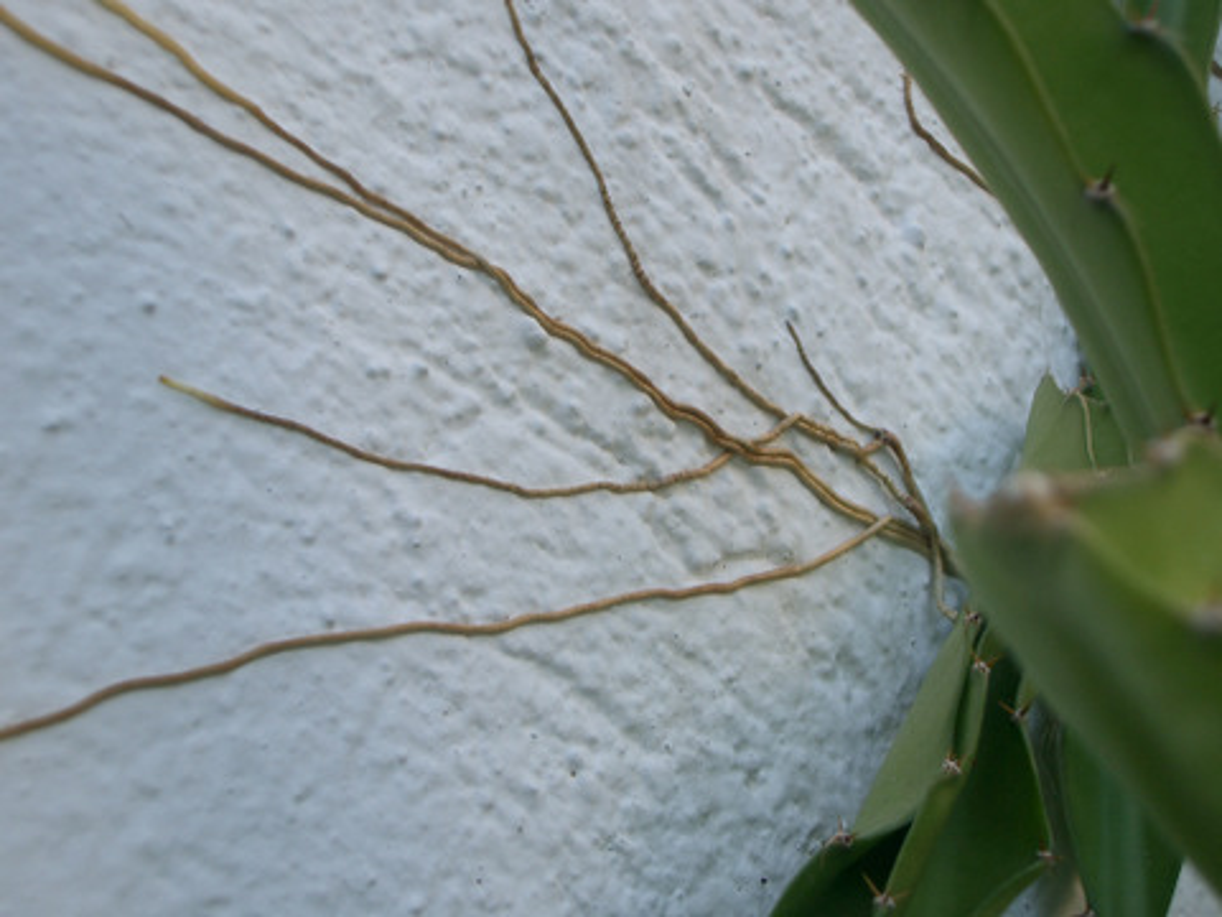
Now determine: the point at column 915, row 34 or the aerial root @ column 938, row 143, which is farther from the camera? The aerial root @ column 938, row 143 is further.
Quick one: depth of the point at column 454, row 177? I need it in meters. About 0.34 m from the camera.
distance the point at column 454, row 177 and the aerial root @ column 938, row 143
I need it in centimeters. Looks like 12 cm.
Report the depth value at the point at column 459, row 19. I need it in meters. Maybe 0.34 m.
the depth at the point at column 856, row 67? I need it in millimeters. It's 403 mm away.
